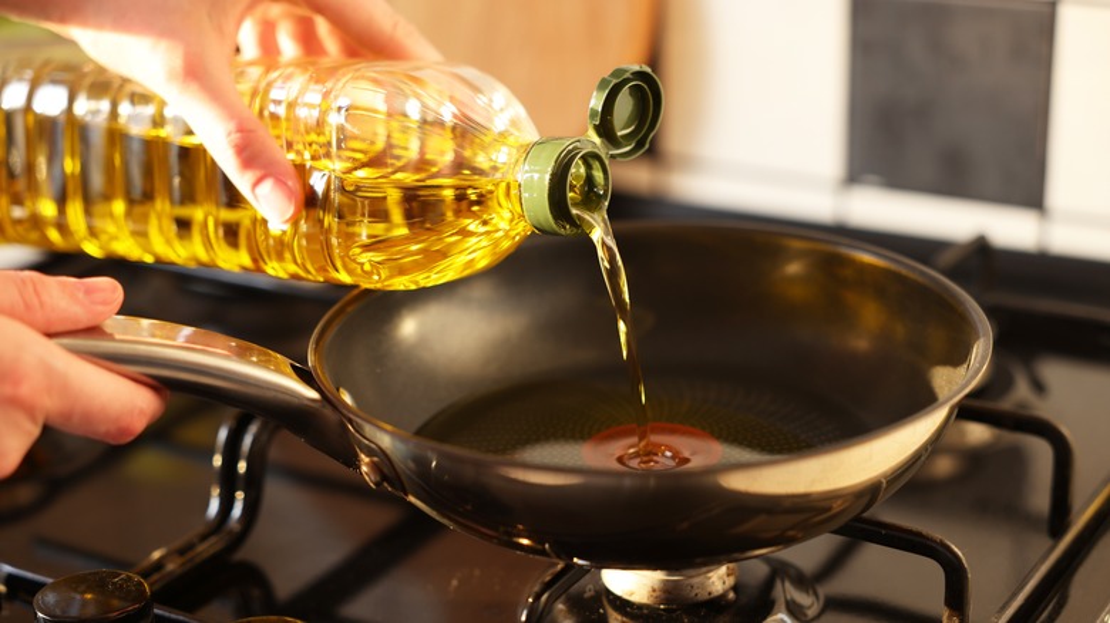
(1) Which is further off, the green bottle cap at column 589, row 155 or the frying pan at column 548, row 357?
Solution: the frying pan
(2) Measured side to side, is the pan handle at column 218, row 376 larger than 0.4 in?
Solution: yes
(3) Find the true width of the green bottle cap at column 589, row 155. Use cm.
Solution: around 3 cm
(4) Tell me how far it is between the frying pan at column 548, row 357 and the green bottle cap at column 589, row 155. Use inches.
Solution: around 5 in
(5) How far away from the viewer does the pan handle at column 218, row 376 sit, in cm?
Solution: around 64 cm
